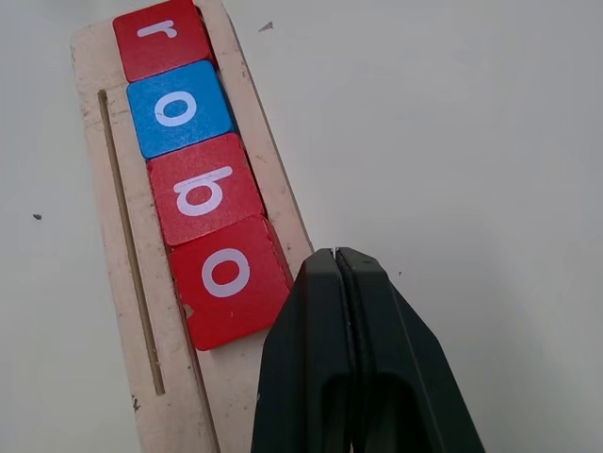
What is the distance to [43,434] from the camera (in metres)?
0.10

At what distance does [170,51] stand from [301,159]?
2.27 inches

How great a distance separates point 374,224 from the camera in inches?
4.60

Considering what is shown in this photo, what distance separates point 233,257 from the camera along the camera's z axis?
0.10 metres

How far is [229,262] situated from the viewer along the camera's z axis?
0.335ft

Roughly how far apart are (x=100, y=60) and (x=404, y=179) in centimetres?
11.4

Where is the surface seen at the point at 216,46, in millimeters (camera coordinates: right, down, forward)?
(-28, -63, 131)

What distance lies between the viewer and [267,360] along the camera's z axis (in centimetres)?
6.7

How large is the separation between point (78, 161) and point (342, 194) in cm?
9.0

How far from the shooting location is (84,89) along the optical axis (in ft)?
0.42

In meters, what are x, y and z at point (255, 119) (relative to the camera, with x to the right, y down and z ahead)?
(-0.013, -0.035, 0.122)

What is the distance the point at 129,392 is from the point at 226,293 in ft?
0.14

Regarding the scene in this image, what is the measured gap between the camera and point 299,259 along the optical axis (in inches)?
4.25

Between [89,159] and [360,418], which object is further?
[89,159]

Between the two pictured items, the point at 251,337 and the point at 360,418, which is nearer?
the point at 360,418

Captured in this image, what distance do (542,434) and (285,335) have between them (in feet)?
0.27

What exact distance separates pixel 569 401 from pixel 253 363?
87 mm

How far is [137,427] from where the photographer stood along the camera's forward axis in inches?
3.74

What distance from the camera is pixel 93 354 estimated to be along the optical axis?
0.11 meters

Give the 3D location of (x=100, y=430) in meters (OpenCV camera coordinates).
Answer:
(-0.055, 0.057, 0.103)
